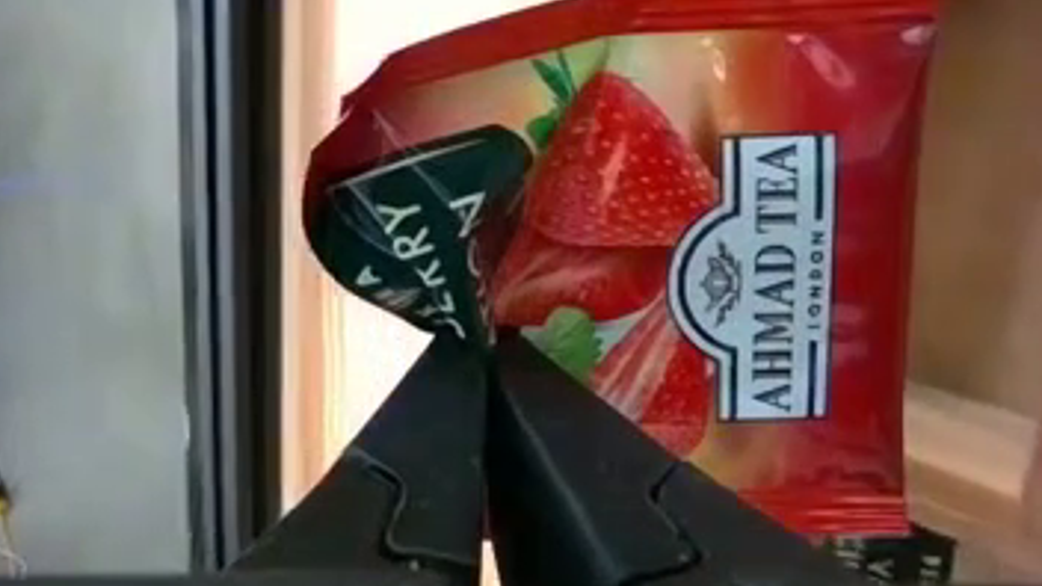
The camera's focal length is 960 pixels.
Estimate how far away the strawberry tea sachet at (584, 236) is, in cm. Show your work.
Physical size ~ 6.5 cm
Endpoints: (307, 219), (909, 256)
Size in the image = sqrt((909 - 307)**2 + (256 - 219)**2) = 603 px
Depth = focal length * physical size / size in the image = 960 * 6.5 / 603 = 10.3 cm
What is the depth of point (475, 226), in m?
0.096
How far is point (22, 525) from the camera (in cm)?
284.5
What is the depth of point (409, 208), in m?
0.095
